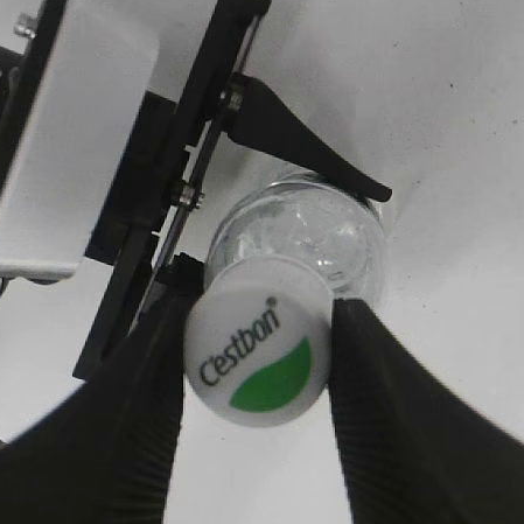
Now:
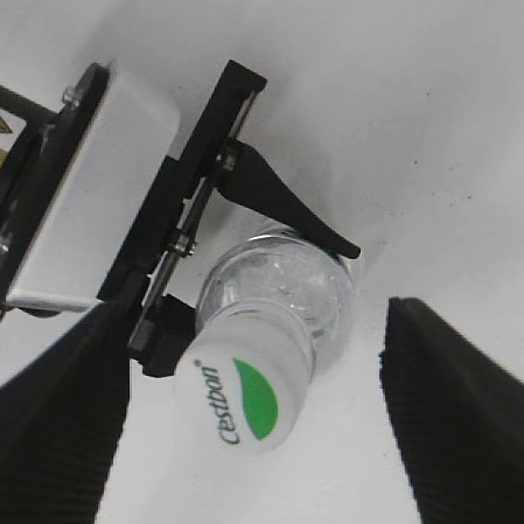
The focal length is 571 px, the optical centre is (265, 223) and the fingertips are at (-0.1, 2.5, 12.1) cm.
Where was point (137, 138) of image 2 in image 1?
[107, 73]
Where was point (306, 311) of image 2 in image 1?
[334, 265]
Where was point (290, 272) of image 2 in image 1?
[313, 223]
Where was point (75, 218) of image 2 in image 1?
[44, 171]
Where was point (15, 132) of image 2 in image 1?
out of view
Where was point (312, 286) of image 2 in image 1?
[339, 237]
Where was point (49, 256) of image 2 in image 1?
[20, 216]
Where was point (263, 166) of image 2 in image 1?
[274, 102]
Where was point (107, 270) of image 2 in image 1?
[92, 228]
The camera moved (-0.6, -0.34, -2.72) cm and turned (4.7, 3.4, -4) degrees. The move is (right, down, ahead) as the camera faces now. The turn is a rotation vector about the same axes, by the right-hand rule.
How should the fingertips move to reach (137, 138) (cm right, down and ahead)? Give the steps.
Match in image 1: (107, 73)
Lens distortion: small
With the camera's turn undone = (107, 73) rotated by (-4.7, -3.4, 4) degrees = (83, 108)
Disparity in x = 83 - 137 = -54 px
Pixels from centre = 83 - 265 = -182 px
Depth = (focal length * move right - pixels from centre * move ahead) / disparity = (571 * (-0.6) - (-182) * (-2.72)) / (-54) = (-342.6 - 495.04) / (-54) = -837.64 / (-54) = 15.5 cm
Right of the camera = (x - centre x) * depth / focal length = (137 - 265) * 15.5 / 571 = -3.5 cm
Down from the camera = (y - centre y) * depth / focal length = (138 - 223) * 15.5 / 571 = -2.3 cm
Offset = (right, down, depth) - fingertips = (-3.5, -2.3, 15.5) - (-0.1, 2.5, 12.1) = (-3.4, -4.8, 3.4) cm
Between the fingers? no
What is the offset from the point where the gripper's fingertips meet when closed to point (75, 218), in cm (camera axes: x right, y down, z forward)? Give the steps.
Match in image 1: (44, 171)
Lens distortion: small
With the camera's turn undone = (44, 171) rotated by (-4.7, -3.4, 4) degrees = (8, 200)
Disparity in x = 8 - 75 = -67 px
Pixels from centre = 8 - 265 = -257 px
Depth = (focal length * move right - pixels from centre * move ahead) / disparity = (571 * (-0.6) - (-257) * (-2.72)) / (-67) = (-342.6 - 699.04) / (-67) = -1041.64 / (-67) = 15.5 cm
Right of the camera = (x - centre x) * depth / focal length = (75 - 265) * 15.5 / 571 = -5.2 cm
Down from the camera = (y - centre y) * depth / focal length = (218 - 223) * 15.5 / 571 = -0.1 cm
Offset = (right, down, depth) - fingertips = (-5.2, -0.1, 15.5) - (-0.1, 2.5, 12.1) = (-5.1, -2.6, 3.4) cm
Between the fingers? no
